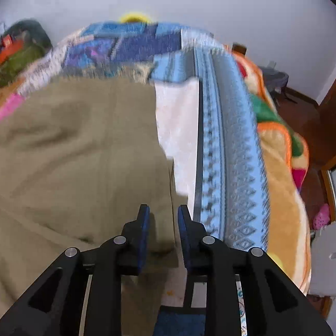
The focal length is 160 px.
3D dist the orange blanket located at <285, 196> to the spot at <215, 103>: 6.6 in.
the blue patterned strip located at <229, 145> ↔ the spot at <73, 239> distance: 8.0 in.
the spot at <73, 239> depth from viewpoint: 4.4 in.
